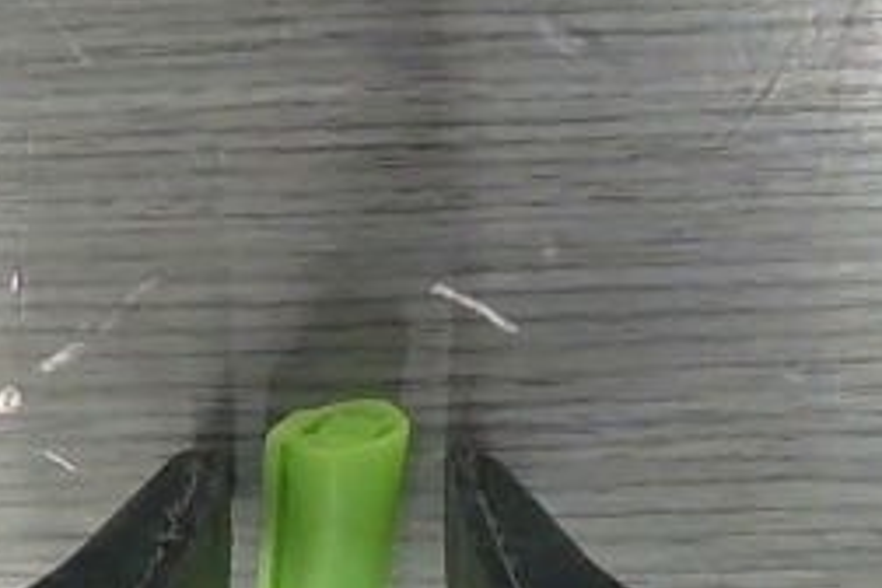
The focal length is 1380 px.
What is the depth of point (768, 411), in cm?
14.4
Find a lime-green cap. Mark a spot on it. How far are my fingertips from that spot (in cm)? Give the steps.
Where the fingertips would meet: pixel (325, 475), depth: about 14.9 cm
Lime-green cap: pixel (337, 453), depth: about 13.8 cm
Ahead = object depth - fingertip depth = 13.8 - 14.9 = -1.1 cm
Right of the fingertips: about 0.1 cm
Down from the fingertips: about -0.4 cm
Total distance = sqrt(ahead^2 + right^2 + down^2) = sqrt((-1.1)^2 + 0.1^2 + (-0.4)^2) = 1.2 cm
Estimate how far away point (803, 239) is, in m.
0.135
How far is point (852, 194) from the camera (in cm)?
13.3
